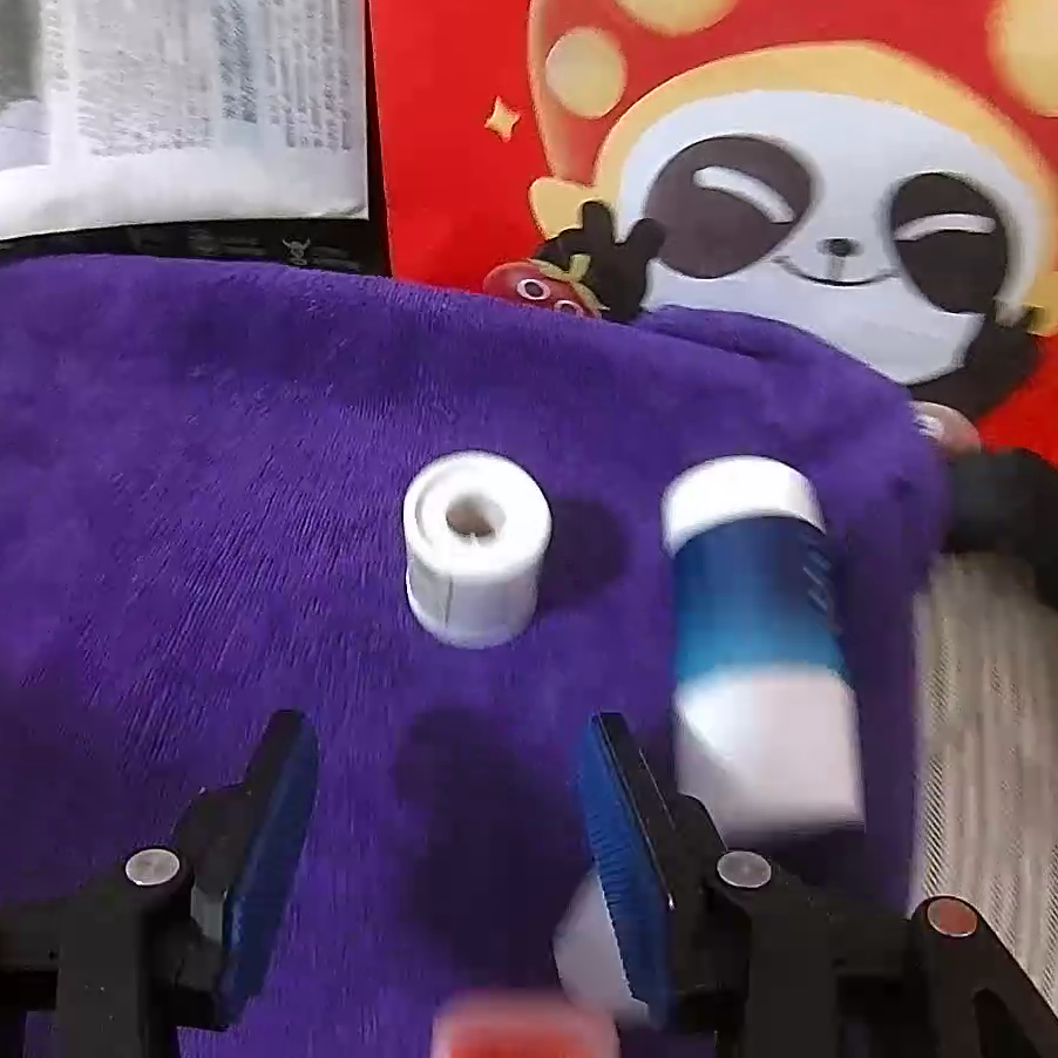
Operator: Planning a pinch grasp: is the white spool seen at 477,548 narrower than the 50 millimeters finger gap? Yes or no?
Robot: yes
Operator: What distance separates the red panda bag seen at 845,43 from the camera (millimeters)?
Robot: 100 millimeters
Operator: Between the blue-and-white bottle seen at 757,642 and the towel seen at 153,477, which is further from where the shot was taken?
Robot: the towel
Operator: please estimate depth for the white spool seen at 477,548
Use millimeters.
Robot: 138 millimeters
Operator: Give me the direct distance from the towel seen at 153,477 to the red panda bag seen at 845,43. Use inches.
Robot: 7.6 inches
